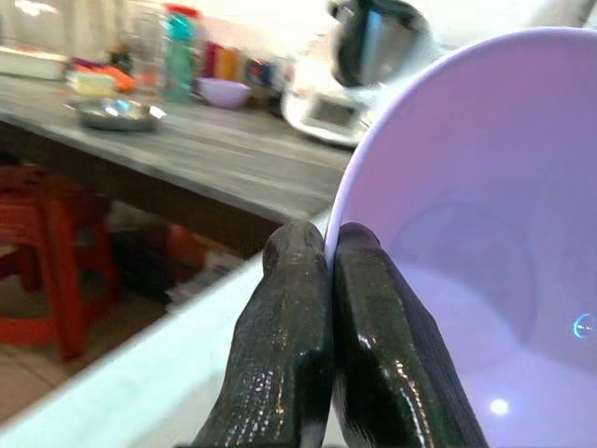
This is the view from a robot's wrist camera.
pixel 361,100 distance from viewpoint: 0.808 metres
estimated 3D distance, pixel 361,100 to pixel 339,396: 0.804 metres
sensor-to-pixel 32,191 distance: 0.948 metres
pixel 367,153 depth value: 0.090 metres
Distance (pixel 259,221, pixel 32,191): 0.795 metres
